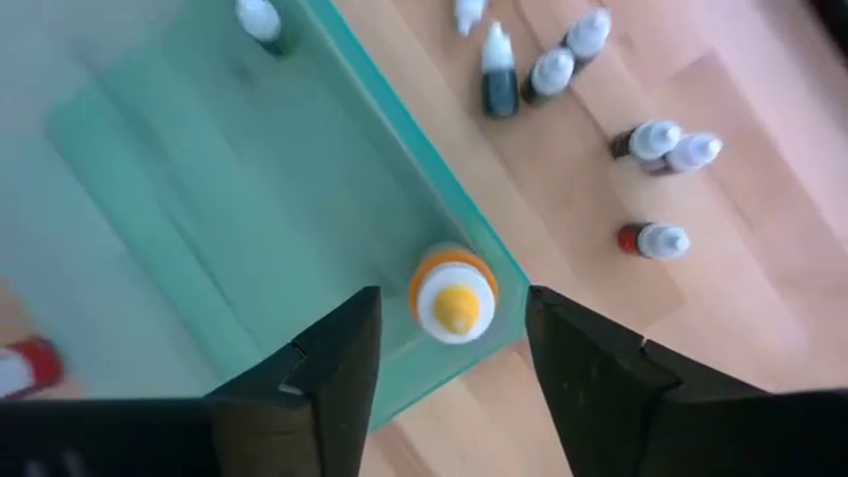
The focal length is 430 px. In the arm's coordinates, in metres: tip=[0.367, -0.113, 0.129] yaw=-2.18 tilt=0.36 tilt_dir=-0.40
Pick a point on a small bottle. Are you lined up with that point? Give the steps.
Small bottle: pixel (549, 77)
Spot straight below the gripper: (461, 291)
Gap right in the picture: about 0.042 m
Gap up in the picture: about 0.093 m
Picture right, in the arm's axes = (cos(yaw), sin(yaw)) = (cos(-2.18), sin(-2.18)) = (-0.572, -0.820)
Picture up, in the arm's axes = (-sin(yaw), cos(yaw)) = (0.820, -0.572)
Move = gap right * picture right + gap up * picture up = 0.042 * (-0.572, -0.820) + 0.093 * (0.820, -0.572) = (0.052, -0.088) m
New position = tip + move = (0.367, -0.113) + (0.052, -0.088) = (0.419, -0.201) m
Length of the move = sqrt(0.052^2 + (-0.088)^2) = 0.102 m
Lined up (within 0.02 m)? 0.102 >= 0.02, so no
